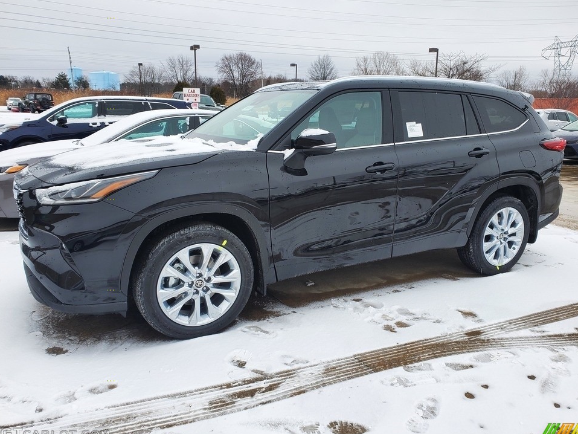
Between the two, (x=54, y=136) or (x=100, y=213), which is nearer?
(x=100, y=213)

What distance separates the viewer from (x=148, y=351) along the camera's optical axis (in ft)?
9.43

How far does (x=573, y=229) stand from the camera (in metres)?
5.99

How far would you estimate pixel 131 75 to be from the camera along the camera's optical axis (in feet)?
219

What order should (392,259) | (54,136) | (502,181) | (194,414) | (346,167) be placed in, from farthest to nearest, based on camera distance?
(54,136) > (392,259) > (502,181) > (346,167) > (194,414)

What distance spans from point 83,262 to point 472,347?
8.27 feet

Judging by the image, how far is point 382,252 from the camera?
142 inches

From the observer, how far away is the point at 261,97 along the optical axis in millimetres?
4008

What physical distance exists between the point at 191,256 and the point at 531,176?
3.27 meters

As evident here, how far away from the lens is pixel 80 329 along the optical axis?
3.16 meters

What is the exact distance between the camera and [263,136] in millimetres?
3204

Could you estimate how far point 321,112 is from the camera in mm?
3353

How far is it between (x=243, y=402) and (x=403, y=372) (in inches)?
38.2

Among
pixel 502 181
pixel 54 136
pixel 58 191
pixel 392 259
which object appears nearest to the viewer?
pixel 58 191

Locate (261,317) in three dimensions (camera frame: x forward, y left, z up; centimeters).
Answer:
(336, 21, -76)

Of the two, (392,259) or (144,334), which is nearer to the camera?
(144,334)

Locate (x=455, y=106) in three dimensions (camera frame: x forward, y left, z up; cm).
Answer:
(394, -148, 98)

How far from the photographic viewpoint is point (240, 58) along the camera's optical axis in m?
68.2

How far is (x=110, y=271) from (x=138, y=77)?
227 feet

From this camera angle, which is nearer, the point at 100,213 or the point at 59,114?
the point at 100,213

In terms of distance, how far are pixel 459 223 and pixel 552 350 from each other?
1334 mm

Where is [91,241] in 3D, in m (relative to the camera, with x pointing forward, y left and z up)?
(2.63, 1.16, -0.14)

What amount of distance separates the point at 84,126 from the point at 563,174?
11.5m
